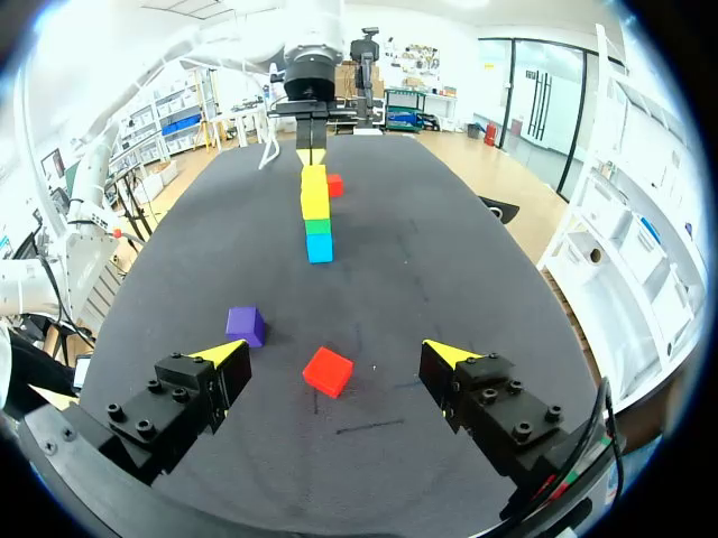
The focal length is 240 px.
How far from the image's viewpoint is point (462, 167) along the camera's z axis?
248.1cm

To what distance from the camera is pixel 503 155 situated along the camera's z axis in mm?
3099

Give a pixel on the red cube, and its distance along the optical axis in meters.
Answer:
(328, 371), 0.173 meters

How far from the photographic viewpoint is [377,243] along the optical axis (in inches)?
12.80

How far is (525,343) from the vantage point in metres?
0.20

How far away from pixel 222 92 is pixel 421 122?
3782 millimetres

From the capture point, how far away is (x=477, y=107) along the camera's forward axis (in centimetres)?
354.9

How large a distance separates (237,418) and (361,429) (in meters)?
0.11

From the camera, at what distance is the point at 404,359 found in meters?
0.21

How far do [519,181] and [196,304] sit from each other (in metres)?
3.47

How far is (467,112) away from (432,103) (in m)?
0.84

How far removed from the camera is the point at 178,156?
11.880 feet

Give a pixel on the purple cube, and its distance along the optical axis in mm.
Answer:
(245, 325), 201 mm

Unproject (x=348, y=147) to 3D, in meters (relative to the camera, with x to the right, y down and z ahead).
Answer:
(0.013, -0.327, 0.627)

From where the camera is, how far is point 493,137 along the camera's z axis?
3356mm

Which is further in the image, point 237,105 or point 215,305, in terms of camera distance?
point 237,105

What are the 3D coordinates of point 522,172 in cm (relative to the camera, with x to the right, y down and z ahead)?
(266.3, -133.3, 261.8)

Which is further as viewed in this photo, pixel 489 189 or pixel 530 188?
pixel 530 188

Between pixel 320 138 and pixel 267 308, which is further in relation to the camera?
pixel 320 138
